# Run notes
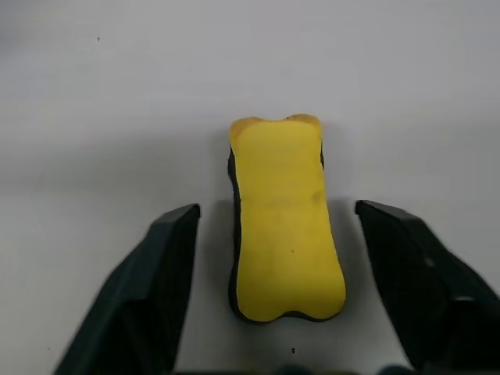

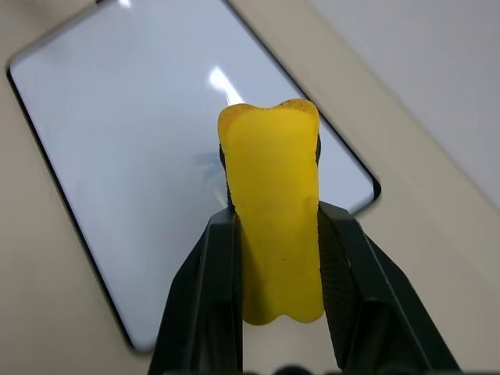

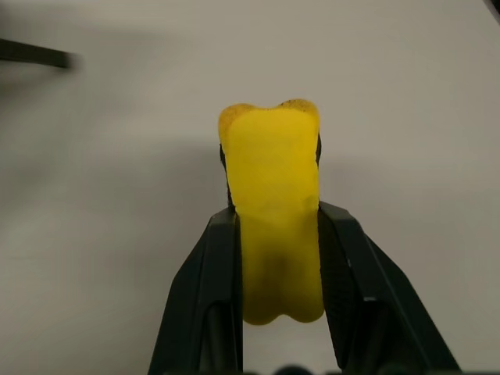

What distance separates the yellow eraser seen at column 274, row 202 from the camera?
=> approximately 4 in
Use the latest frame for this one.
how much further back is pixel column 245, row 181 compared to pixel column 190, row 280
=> approximately 1 in
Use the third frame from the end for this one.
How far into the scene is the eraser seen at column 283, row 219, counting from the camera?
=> approximately 4 in
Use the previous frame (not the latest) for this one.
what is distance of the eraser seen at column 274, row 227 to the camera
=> approximately 3 in
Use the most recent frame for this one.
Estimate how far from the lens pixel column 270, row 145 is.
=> approximately 4 in
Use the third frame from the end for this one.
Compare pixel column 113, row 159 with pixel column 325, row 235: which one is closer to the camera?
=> pixel column 325, row 235
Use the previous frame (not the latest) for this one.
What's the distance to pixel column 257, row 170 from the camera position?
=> approximately 4 in
